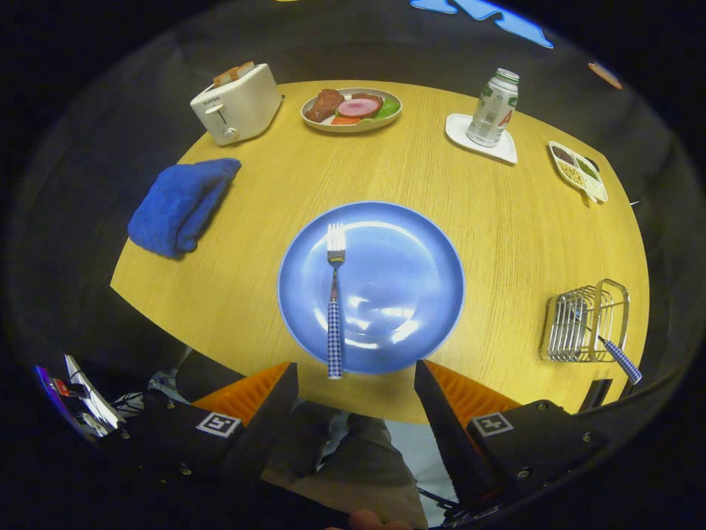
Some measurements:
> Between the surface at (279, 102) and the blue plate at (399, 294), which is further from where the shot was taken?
surface at (279, 102)
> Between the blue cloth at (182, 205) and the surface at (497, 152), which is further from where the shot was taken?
surface at (497, 152)
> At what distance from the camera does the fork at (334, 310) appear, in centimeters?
26.1
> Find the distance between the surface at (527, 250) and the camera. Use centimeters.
27.9
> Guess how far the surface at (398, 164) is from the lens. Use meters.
0.350
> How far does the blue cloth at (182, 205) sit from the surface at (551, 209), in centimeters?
58.0
